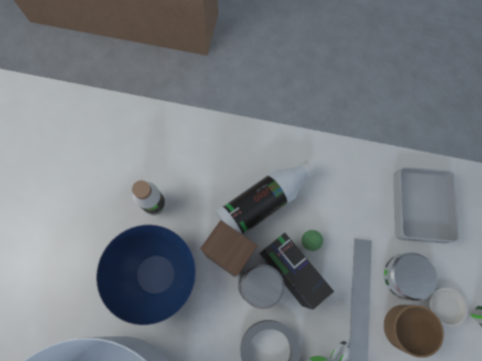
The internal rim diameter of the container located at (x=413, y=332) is 78 mm.
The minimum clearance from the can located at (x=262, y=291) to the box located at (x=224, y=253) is 8 mm.
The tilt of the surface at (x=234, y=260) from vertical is 90°.
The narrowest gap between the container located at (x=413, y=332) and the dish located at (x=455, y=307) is 9 mm.
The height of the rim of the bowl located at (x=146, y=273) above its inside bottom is 77 mm.
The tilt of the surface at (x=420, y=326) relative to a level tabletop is 0°.
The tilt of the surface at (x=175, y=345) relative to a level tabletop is 0°.
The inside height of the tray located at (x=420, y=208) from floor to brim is 24 mm.
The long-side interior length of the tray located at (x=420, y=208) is 136 mm.
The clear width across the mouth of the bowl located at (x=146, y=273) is 160 mm.
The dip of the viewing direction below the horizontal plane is 72°.
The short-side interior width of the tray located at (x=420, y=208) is 103 mm.
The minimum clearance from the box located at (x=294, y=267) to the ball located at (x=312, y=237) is 25 mm.
